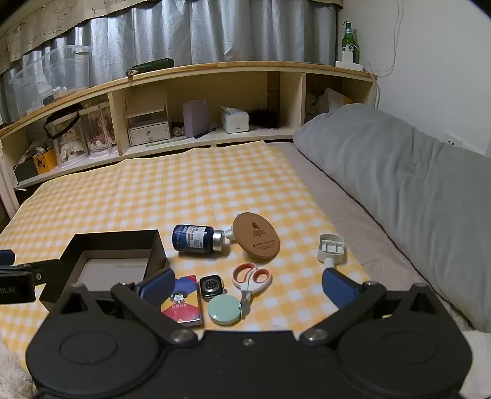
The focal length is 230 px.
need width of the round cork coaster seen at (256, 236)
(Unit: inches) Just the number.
4.0
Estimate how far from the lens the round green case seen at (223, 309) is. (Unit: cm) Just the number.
30.7
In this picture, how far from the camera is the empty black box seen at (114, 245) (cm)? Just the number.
38.5
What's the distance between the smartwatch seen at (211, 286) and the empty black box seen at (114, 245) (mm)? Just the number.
214
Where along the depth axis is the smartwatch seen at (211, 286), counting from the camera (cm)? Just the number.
34.7
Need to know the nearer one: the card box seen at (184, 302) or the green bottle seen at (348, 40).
card box
